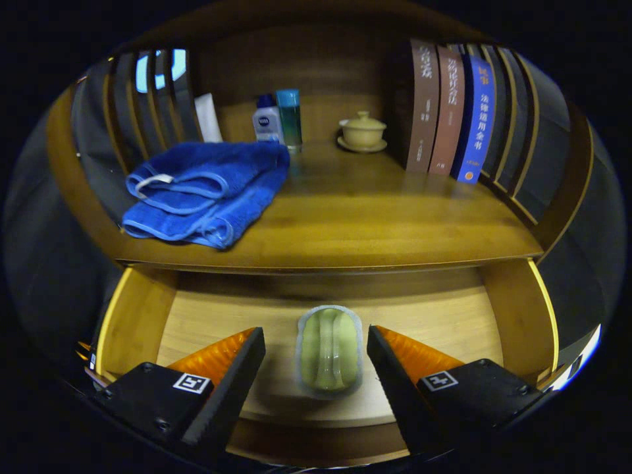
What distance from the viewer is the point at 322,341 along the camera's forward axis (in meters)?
0.197

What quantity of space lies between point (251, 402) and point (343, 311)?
0.569 ft

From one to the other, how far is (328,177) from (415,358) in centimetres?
25.8

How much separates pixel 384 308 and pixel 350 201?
0.517ft

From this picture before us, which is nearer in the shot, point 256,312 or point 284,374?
point 284,374

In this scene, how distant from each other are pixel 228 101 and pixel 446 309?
1.894 ft

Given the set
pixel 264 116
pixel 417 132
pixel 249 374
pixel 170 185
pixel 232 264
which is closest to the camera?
pixel 249 374

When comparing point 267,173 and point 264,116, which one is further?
point 264,116

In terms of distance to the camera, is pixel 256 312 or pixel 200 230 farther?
pixel 256 312

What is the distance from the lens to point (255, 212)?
0.673ft

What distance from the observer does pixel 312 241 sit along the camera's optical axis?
18.8 cm

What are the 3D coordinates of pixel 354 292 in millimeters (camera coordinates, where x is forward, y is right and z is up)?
(272, 51, -84)

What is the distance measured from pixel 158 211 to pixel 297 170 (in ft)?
0.657

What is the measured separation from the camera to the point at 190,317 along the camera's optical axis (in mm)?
250

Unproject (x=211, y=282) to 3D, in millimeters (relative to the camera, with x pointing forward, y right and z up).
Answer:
(295, -159, -77)

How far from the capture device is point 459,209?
0.699 feet

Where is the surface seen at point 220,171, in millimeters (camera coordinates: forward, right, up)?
(181, -90, 72)

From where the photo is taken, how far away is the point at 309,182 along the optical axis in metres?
0.274

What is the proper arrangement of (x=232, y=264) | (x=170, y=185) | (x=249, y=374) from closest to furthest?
(x=249, y=374) < (x=232, y=264) < (x=170, y=185)

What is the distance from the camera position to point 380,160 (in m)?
0.320

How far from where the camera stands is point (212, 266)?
6.73 inches

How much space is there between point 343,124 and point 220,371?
1.275 feet

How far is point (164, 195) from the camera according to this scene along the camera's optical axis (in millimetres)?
189
